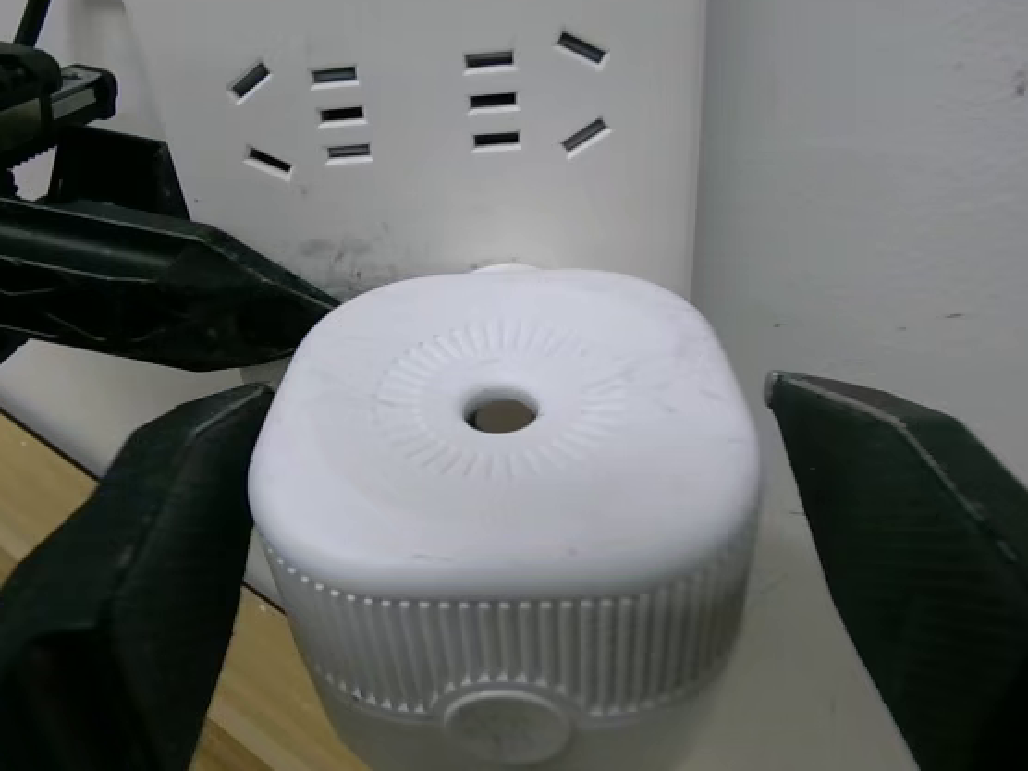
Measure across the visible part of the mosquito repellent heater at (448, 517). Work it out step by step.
Physical size ≈ 5.2 cm
Endpoints: (254, 517), (758, 517)
Size in pixels = 758 - 254 = 504 px
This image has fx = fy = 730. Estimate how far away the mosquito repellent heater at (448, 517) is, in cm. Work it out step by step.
Distance = focal length · physical size / size in pixels = 730 · 5.2 / 504 = 7.5 cm
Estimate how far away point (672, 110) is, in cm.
10.4
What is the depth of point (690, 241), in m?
0.115
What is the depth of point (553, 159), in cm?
10.9
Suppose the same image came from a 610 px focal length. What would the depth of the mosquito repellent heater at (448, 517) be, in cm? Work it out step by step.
Distance = focal length · physical size / size in pixels = 610 · 5.2 / 504 = 6.3 cm
